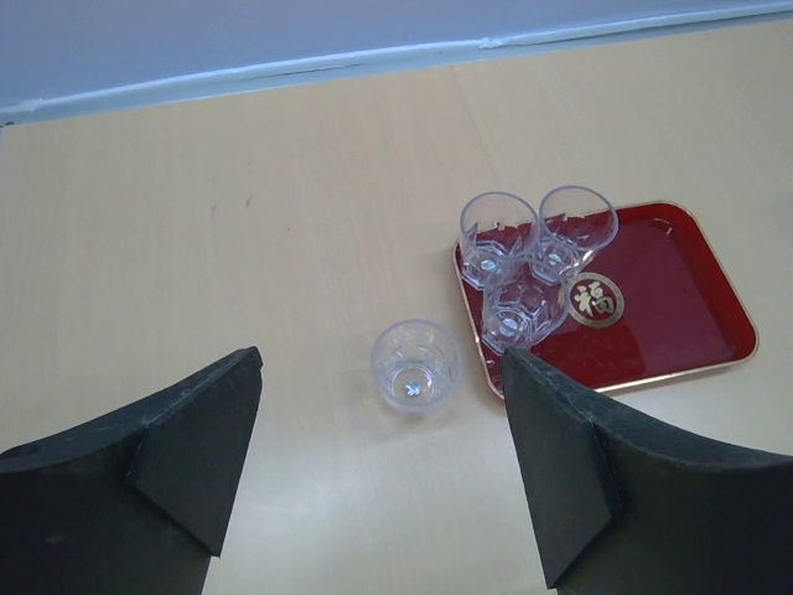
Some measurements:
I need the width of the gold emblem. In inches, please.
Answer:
About 1.9 inches.
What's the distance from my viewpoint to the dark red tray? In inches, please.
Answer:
About 16.8 inches.
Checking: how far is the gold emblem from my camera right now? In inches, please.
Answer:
About 17.1 inches.
